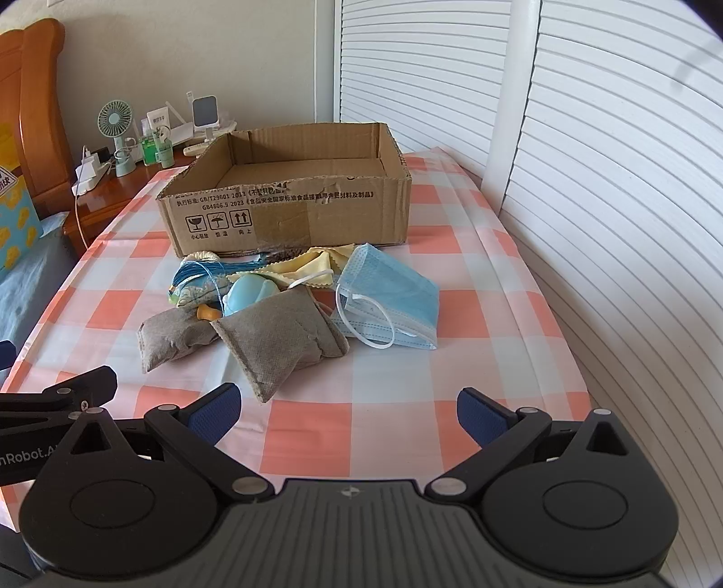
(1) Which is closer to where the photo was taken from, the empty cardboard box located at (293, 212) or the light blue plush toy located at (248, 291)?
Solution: Of the empty cardboard box located at (293, 212) and the light blue plush toy located at (248, 291), the lower depth value goes to the light blue plush toy.
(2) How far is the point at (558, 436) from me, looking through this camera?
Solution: The point at (558, 436) sits 76 mm from the camera.
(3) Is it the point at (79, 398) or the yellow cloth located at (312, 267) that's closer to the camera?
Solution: For the point at (79, 398) versus the yellow cloth located at (312, 267), closer to the camera is the point at (79, 398).
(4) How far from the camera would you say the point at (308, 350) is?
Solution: Looking through the camera, the point at (308, 350) is about 233 mm away.
